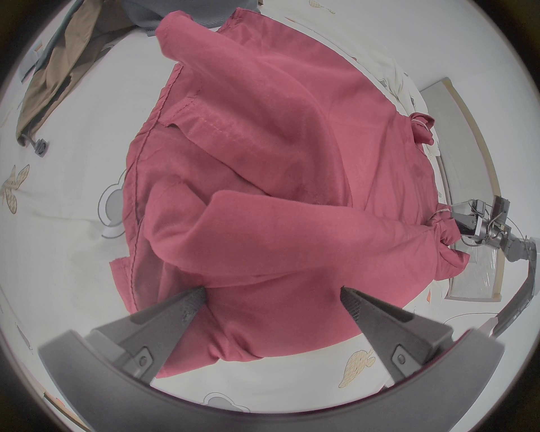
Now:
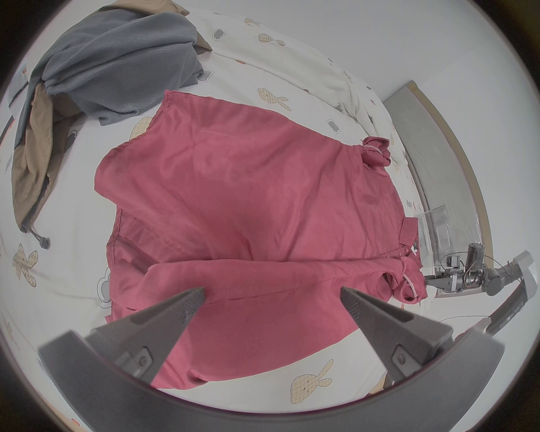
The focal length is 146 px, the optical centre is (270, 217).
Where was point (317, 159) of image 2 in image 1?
[382, 111]
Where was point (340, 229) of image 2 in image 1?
[402, 186]
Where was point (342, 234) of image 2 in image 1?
[403, 192]
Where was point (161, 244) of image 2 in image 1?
[226, 138]
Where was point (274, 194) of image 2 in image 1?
[354, 125]
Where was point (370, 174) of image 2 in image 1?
[416, 148]
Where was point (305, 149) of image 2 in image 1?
[372, 99]
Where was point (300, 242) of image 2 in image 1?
[378, 183]
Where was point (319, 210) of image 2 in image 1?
[388, 159]
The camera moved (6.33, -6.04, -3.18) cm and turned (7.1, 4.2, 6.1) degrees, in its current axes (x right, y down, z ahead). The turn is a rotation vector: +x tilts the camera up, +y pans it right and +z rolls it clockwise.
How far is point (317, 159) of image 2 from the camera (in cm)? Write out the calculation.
Same point in image 1: (382, 111)
Lens distortion: too large to triangulate
Estimated depth ≈ 21.4 cm
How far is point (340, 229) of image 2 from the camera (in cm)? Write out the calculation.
Same point in image 1: (402, 186)
Lens distortion: too large to triangulate
Estimated depth ≈ 21.2 cm
